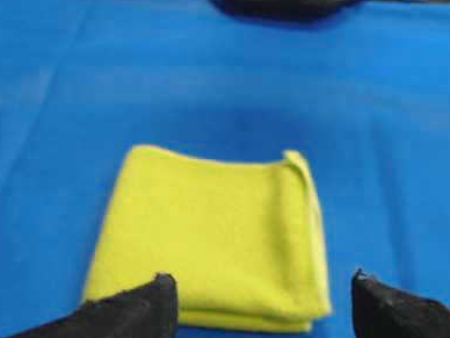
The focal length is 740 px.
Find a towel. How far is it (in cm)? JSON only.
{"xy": [210, 241], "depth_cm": 47.7}
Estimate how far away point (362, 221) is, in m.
0.536
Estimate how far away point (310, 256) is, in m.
0.459
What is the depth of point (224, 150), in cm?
59.0
